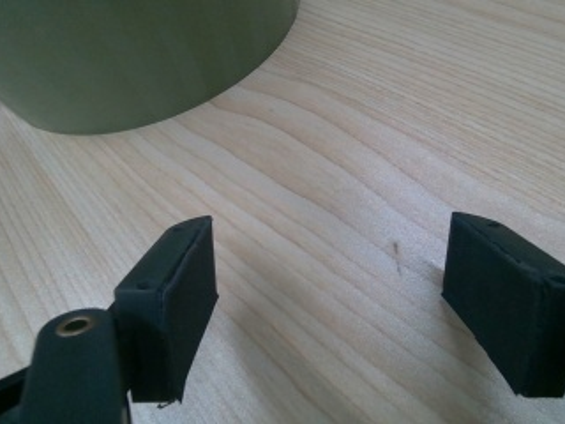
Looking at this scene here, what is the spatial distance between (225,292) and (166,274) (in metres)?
0.051

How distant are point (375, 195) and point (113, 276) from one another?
0.089m

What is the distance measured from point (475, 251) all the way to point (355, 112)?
0.274 feet

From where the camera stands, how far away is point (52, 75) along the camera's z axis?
0.136 meters

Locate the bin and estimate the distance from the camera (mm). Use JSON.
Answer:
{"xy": [108, 60], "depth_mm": 133}

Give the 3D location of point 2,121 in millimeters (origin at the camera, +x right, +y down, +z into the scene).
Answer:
(-132, -43, 184)

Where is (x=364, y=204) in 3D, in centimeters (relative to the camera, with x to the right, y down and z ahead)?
(2.6, -0.3, 12.3)

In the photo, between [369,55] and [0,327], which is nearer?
[0,327]

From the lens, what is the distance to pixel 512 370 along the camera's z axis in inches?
2.58

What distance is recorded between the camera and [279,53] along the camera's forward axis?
0.562ft

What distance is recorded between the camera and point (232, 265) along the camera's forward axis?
120mm

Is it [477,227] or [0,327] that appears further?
[0,327]

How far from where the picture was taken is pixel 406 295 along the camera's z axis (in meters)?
0.105

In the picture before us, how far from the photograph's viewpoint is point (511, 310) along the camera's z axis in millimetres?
65

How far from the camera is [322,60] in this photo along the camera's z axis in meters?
0.163

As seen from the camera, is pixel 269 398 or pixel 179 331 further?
pixel 269 398

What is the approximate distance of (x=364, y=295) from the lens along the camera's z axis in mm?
107
